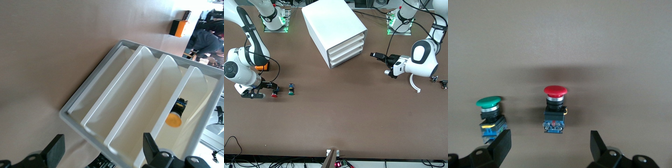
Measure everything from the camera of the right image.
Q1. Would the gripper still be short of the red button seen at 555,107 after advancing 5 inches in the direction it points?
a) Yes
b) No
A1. b)

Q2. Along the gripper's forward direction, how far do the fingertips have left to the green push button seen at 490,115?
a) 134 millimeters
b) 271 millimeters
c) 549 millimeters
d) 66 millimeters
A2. d)

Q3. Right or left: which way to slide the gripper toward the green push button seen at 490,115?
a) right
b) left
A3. b)

